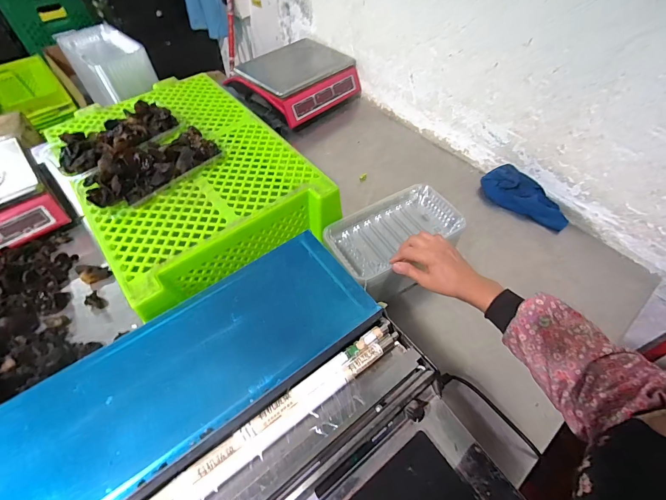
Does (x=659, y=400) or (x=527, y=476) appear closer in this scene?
(x=659, y=400)

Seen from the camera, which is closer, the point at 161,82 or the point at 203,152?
the point at 203,152

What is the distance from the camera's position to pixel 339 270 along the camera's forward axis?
0.476m

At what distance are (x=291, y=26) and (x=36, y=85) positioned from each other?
62.37 inches

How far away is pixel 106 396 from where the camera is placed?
38.0 centimetres

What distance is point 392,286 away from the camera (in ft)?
2.060

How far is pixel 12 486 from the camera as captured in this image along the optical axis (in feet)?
1.089

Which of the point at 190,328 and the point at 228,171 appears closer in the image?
the point at 190,328

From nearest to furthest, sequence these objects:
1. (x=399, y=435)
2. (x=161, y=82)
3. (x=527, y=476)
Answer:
(x=399, y=435) < (x=527, y=476) < (x=161, y=82)

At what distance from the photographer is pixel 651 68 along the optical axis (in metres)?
0.524

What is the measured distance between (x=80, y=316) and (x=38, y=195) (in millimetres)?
287

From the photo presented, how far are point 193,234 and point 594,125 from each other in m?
0.750

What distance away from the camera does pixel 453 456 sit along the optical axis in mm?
399

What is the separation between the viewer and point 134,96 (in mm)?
774

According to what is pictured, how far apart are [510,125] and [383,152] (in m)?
0.303

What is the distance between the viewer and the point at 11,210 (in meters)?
0.678

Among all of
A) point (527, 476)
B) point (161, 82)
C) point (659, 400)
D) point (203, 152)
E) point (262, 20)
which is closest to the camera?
point (659, 400)

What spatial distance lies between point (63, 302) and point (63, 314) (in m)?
0.027

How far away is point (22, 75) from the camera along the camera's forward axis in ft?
5.662

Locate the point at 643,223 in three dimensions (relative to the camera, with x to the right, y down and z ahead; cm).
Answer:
(61.5, -5.3, 65.2)

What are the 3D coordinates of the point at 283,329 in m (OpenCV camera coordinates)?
(-0.064, 0.103, 0.427)

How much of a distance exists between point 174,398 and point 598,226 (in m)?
0.866

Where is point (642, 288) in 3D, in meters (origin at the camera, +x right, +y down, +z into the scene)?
(0.605, 0.074, 0.644)
